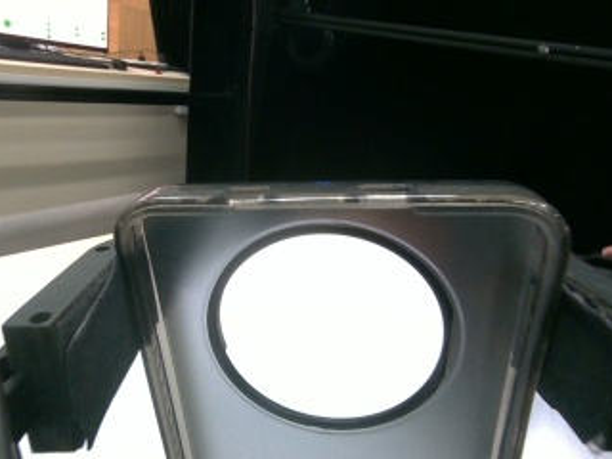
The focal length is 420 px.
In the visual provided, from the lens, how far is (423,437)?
0.291 feet

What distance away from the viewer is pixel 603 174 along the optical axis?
3.557 ft

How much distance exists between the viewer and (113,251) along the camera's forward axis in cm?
8.1

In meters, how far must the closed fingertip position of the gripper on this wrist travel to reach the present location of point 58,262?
0.413

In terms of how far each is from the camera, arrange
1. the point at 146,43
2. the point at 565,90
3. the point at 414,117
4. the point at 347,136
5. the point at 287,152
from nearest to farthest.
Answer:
the point at 565,90
the point at 414,117
the point at 347,136
the point at 287,152
the point at 146,43

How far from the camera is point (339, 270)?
0.079 m

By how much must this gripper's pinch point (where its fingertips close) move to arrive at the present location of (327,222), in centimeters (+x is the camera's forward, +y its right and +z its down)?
(-3.9, 0.2, -0.9)

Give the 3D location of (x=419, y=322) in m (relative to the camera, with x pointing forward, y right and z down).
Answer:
(0.082, 0.022, 0.018)

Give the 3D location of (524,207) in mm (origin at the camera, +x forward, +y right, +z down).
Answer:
(73, 37, -4)

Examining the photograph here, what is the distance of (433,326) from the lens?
0.082 meters

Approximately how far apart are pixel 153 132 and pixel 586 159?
1519 millimetres

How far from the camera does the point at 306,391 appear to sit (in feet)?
0.287

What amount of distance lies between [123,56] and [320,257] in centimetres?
225.2

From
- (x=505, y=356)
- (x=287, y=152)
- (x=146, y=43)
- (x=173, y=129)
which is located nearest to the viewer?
(x=505, y=356)

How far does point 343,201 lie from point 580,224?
1.277 metres

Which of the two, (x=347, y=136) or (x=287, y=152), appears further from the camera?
(x=287, y=152)

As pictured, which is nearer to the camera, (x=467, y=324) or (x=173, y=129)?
(x=467, y=324)

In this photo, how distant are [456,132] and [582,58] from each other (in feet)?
1.102

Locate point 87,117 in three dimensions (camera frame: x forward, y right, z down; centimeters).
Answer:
(146.6, -80.4, -41.1)

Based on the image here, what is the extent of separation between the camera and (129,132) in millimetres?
1633

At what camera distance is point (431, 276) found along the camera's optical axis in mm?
78

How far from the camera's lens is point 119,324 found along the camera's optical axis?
0.258ft

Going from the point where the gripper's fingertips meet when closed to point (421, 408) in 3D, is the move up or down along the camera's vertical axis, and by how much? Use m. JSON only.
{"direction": "down", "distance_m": 0.029}

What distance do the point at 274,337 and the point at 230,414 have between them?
2.1 centimetres

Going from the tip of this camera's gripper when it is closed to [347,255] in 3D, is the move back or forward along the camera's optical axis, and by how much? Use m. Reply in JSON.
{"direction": "back", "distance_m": 0.036}

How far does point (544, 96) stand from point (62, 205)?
1610 millimetres
